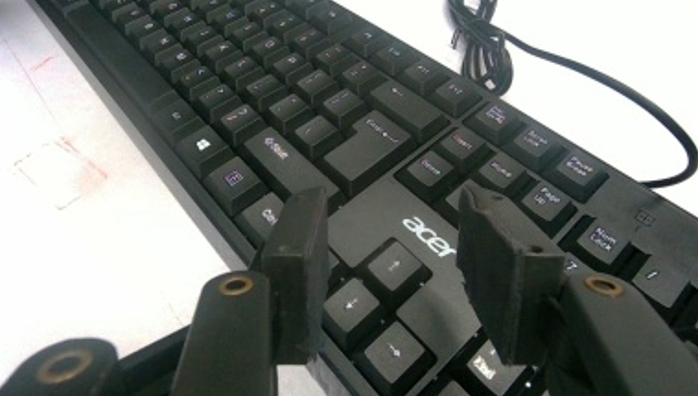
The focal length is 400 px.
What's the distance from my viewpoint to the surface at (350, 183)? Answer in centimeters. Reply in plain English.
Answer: I'd estimate 15cm.
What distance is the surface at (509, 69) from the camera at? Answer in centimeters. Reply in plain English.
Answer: Estimated at 19cm.
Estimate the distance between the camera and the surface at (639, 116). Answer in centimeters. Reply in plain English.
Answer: That's 19cm.
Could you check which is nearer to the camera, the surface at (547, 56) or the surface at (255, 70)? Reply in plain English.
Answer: It looks like the surface at (547, 56) is nearer.
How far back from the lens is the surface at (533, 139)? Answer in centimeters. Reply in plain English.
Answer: About 16cm.
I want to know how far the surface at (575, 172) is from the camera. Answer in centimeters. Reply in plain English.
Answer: The depth is 15cm.
